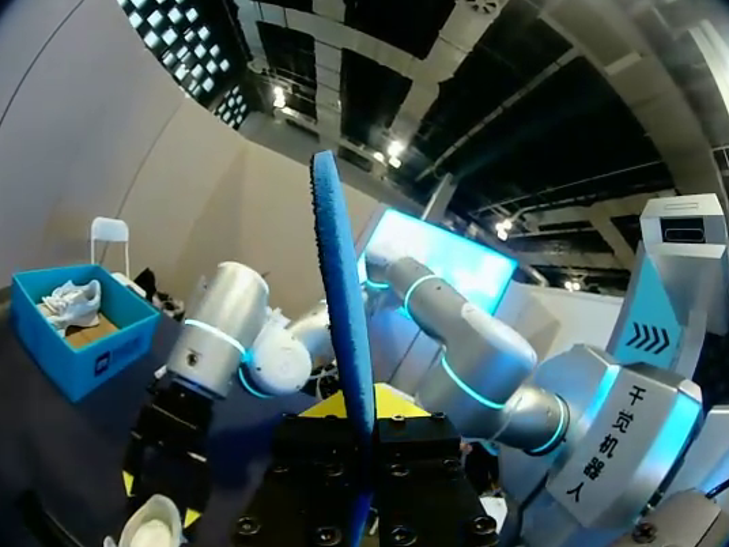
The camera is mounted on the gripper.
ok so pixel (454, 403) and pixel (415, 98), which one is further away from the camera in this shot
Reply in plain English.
Pixel (415, 98) is deeper.
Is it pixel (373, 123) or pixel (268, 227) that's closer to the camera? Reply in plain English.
Pixel (268, 227).
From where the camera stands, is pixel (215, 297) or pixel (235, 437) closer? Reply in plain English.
Closer: pixel (215, 297)
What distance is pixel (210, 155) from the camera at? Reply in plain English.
Roughly 2.24 meters.
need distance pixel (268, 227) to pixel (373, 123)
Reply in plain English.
Just about 5.06 meters.
